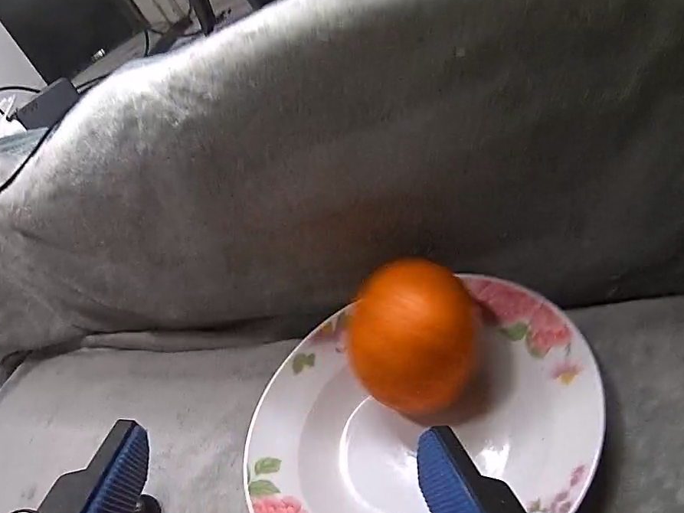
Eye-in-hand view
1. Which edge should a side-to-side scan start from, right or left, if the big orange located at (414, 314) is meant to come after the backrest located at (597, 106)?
right
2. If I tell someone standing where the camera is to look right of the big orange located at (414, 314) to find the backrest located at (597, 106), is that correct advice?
yes
